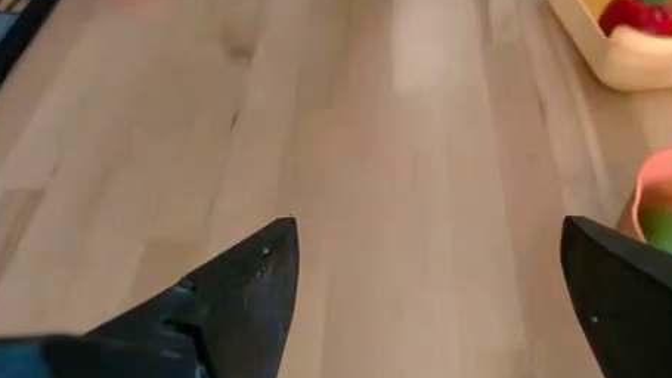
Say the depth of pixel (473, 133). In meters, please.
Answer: 0.424 m
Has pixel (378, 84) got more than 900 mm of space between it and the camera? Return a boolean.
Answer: False
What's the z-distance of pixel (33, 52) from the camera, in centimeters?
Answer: 50.9 cm
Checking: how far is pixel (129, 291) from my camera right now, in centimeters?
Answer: 36.1 cm
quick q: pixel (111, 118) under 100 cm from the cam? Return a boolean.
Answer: True
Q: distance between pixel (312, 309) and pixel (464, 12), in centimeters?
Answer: 37.0 cm
